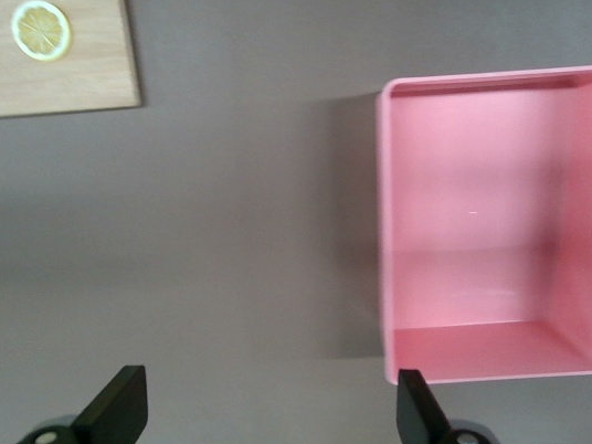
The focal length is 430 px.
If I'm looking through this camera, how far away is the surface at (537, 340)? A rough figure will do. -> 51 cm
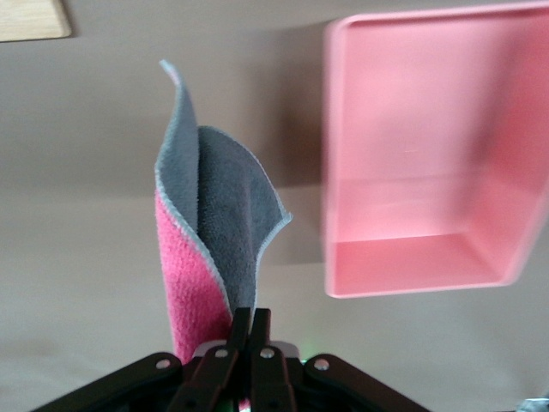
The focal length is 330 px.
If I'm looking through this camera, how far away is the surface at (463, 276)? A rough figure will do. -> 44 cm
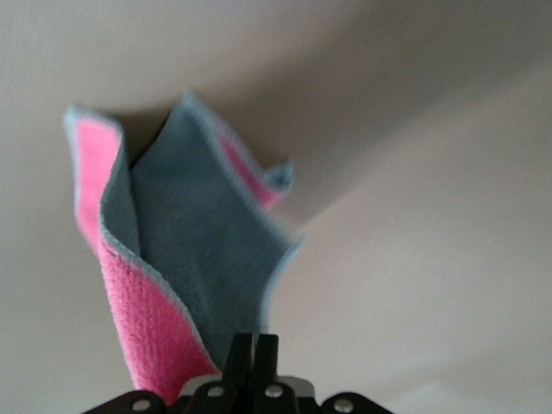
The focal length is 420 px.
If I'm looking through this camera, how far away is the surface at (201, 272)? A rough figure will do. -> 20 cm
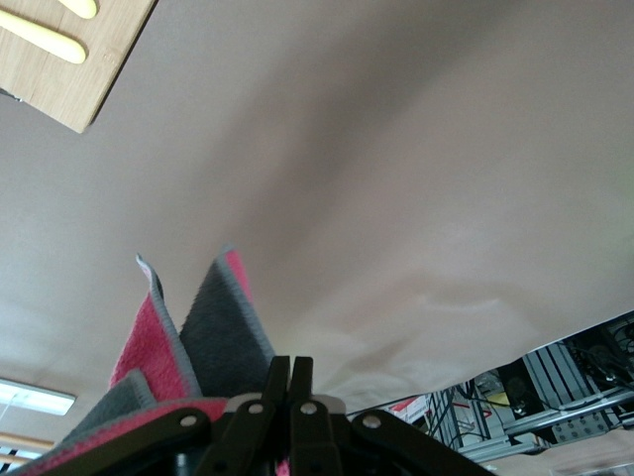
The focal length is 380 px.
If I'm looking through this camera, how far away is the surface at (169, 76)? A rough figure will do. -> 40 cm
